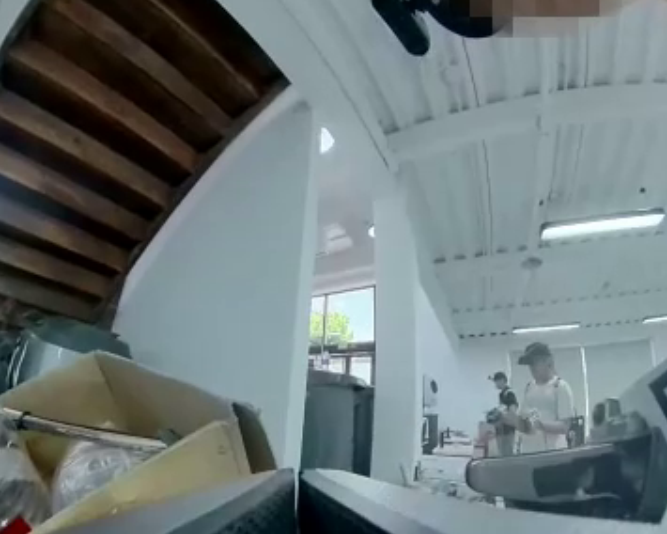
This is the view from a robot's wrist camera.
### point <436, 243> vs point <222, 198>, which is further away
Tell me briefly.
Of point <436, 243> and point <222, 198>, the one with the larger depth is point <436, 243>.

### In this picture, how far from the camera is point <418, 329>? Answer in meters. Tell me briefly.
Relative to the camera, point <418, 329> sits at a depth of 1.64 m.

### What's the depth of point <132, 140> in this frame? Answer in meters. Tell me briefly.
The distance between the lens and point <132, 140> is 1.28 m.

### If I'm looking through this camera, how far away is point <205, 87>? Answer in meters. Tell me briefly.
From the viewpoint of this photo, point <205, 87> is 1.36 m away.

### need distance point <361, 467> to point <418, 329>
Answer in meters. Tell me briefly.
The actual distance between point <361, 467> and point <418, 329> is close to 0.85 m.

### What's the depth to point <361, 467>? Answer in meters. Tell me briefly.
Along the camera's viewing axis, point <361, 467> is 1.30 m out.

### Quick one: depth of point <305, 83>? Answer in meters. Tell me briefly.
Seen from the camera, point <305, 83> lies at a depth of 1.39 m.

